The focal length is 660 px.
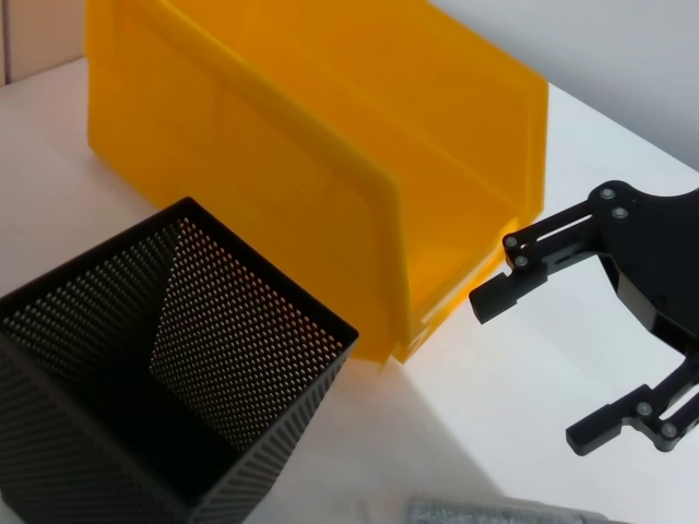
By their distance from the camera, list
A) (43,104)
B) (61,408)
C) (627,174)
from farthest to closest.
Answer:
(627,174)
(43,104)
(61,408)

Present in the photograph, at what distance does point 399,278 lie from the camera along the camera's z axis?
25.1cm

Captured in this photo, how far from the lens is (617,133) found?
0.576 meters

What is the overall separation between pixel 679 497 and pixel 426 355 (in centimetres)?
14.3

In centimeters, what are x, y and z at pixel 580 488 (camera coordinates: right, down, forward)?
(11.3, 10.7, 32.0)

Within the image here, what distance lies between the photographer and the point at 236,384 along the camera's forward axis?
24.6cm

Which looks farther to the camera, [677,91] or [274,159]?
[677,91]

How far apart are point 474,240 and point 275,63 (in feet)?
0.526

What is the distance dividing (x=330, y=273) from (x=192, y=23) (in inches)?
4.44

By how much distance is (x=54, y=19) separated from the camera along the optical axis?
38.4 centimetres

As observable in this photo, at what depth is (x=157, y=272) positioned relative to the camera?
226 millimetres

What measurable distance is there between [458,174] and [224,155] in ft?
0.448

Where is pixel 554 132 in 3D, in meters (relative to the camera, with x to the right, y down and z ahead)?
(0.172, -0.108, 0.544)

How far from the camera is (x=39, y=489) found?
8.03 inches

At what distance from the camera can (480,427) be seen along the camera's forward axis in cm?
32.5

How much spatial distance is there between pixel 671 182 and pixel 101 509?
51.2 cm

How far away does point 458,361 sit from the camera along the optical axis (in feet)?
1.145

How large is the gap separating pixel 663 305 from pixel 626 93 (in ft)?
1.564

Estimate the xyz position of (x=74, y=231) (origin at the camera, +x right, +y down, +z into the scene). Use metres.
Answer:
(-0.131, -0.016, 0.328)

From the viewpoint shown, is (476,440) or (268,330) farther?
(476,440)

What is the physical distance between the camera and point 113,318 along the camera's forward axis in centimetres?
22.0

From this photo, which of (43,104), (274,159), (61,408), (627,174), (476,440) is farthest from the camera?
(627,174)

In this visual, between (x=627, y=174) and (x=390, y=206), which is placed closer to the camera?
(x=390, y=206)
